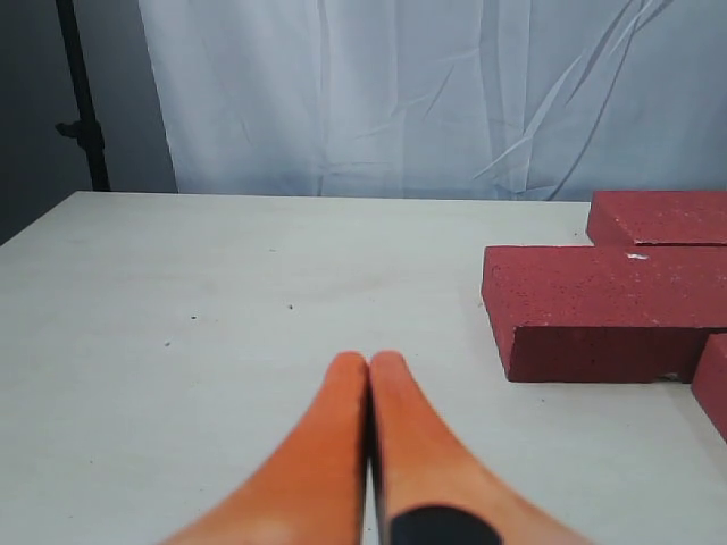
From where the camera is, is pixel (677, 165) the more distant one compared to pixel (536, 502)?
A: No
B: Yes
B: Yes
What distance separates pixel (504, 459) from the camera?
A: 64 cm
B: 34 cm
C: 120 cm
B: 34 cm
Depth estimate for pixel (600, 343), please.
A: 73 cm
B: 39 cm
B: 39 cm
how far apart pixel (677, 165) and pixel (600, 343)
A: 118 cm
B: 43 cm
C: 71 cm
B: 43 cm
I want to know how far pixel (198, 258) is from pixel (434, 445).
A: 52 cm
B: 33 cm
A: 52 cm
